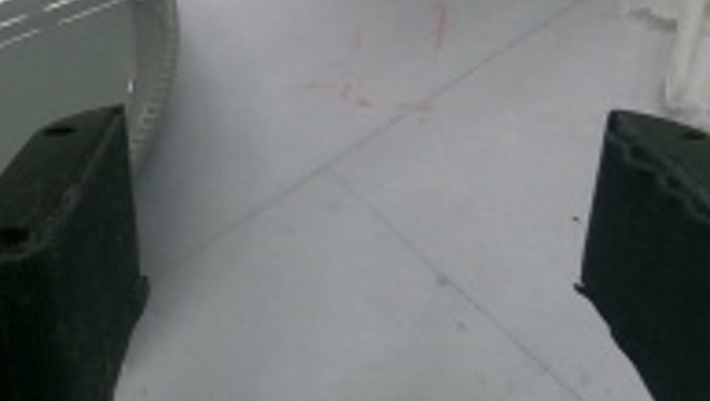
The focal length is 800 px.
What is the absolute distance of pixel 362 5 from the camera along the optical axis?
0.237 metres

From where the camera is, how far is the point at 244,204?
193 millimetres

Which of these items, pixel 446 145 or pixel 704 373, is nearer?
pixel 704 373

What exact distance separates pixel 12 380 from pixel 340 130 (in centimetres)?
13.8

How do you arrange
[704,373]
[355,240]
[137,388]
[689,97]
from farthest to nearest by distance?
[689,97]
[355,240]
[137,388]
[704,373]

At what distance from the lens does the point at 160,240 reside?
186mm

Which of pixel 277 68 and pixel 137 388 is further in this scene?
pixel 277 68

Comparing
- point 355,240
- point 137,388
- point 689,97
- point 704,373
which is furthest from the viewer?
point 689,97

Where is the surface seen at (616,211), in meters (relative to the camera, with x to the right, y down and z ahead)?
(0.033, 0.002, 0.104)

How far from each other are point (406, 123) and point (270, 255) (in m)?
0.052

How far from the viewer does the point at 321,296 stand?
17.7 centimetres

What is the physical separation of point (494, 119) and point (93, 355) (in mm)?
143

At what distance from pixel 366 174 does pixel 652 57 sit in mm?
87

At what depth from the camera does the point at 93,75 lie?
8.59 inches

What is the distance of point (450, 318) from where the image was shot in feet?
0.567

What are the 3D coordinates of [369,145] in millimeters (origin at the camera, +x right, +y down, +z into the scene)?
(3, -14, 204)

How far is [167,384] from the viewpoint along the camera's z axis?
0.163 m

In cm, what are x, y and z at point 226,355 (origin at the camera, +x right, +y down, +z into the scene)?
(-2.8, 3.3, 16.8)

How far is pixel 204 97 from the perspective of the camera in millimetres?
215

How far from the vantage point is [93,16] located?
9.14 inches

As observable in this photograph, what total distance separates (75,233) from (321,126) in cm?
12.9

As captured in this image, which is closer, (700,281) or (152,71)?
(700,281)

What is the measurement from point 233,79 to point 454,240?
78 mm
